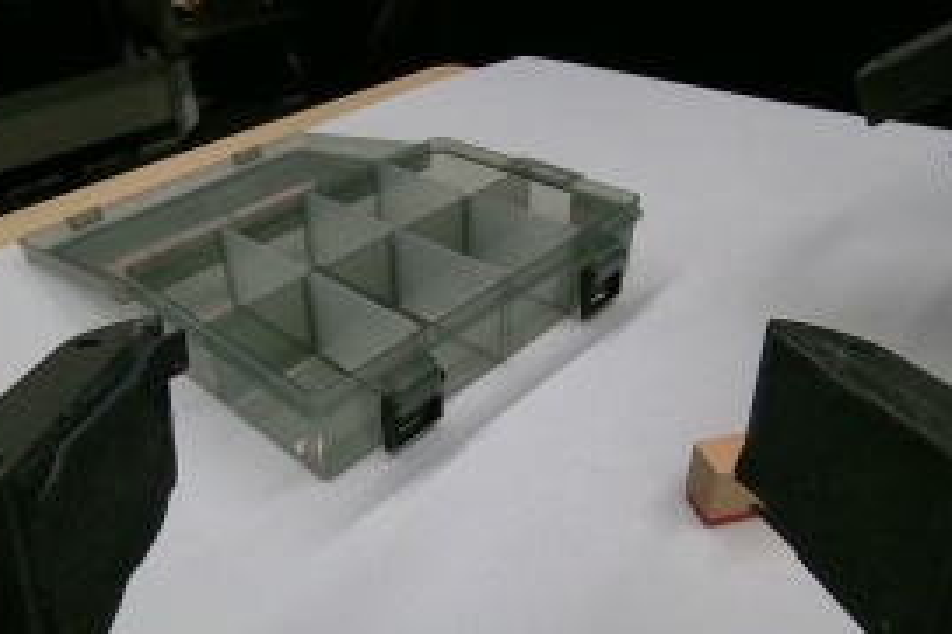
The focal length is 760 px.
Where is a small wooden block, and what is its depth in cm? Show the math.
Position in the image: (722, 499)
Edges: (710, 439), (727, 521)
Size in pixels = √((727 - 710)² + (521 - 439)²) = 84 px
True size ≈ 2.7 cm
Depth = focal length · true size / size in pixels = 760 · 2.7 / 84 = 24.4 cm
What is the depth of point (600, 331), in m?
0.334
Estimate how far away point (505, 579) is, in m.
0.230
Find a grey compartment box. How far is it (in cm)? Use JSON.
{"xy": [362, 264], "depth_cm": 32.4}
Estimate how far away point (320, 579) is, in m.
0.234
